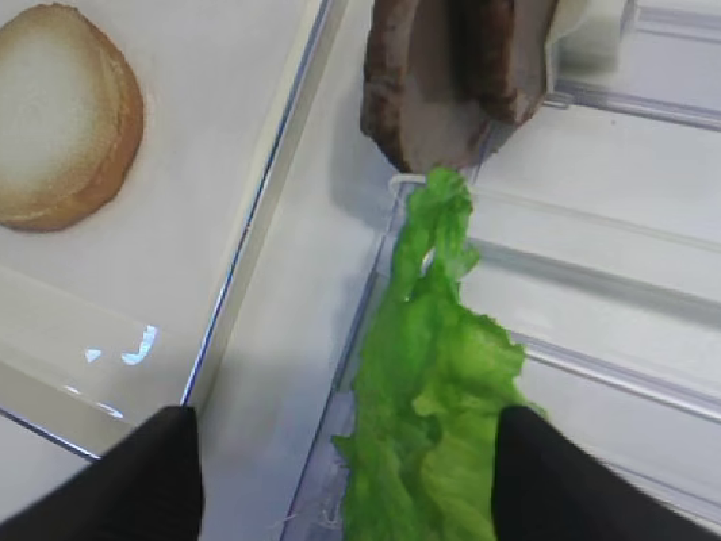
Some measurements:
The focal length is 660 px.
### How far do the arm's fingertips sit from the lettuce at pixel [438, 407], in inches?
1.2 inches

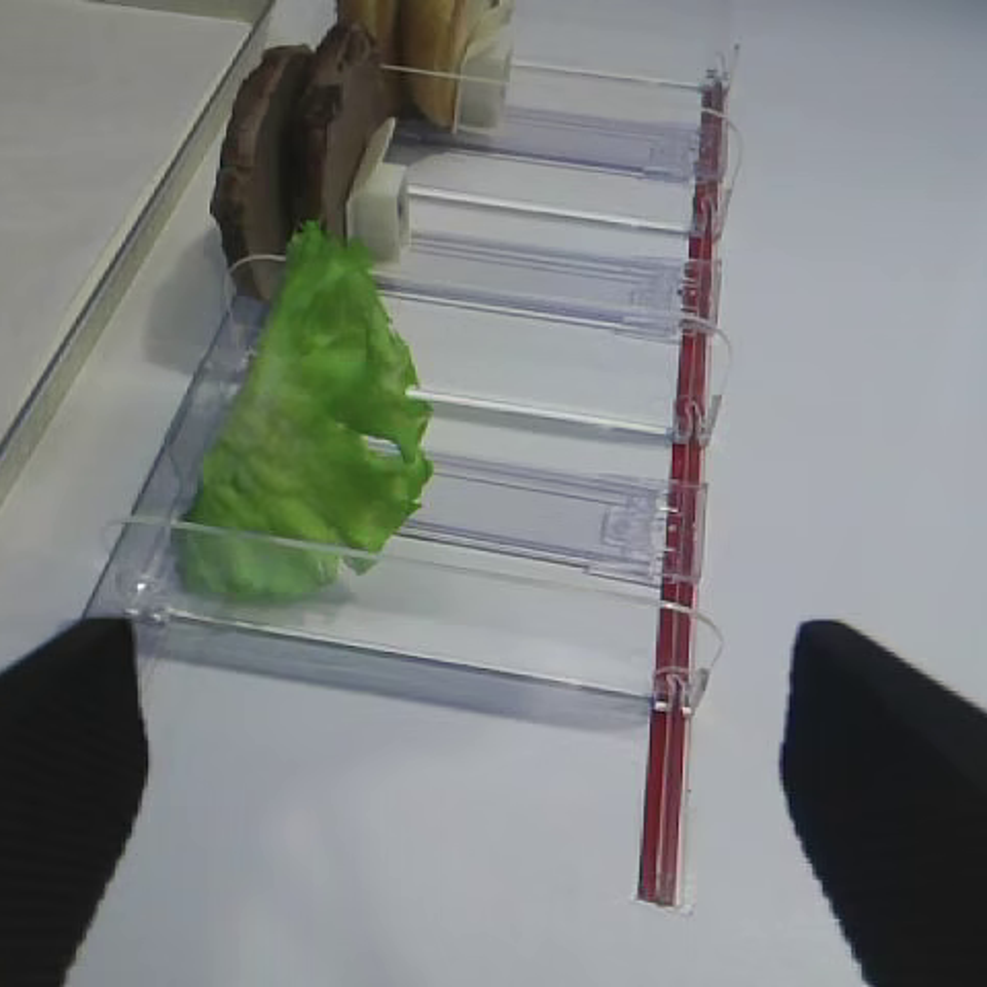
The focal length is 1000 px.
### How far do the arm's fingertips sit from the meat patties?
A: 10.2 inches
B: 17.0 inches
A

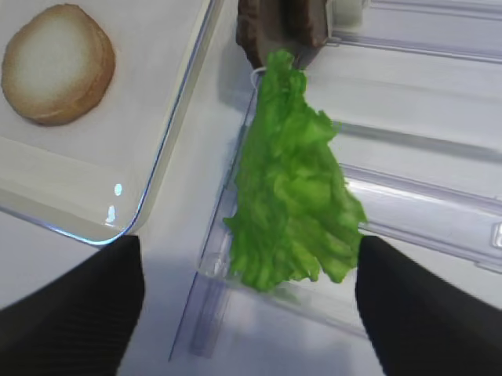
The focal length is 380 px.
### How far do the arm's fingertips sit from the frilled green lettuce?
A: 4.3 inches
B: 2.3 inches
B

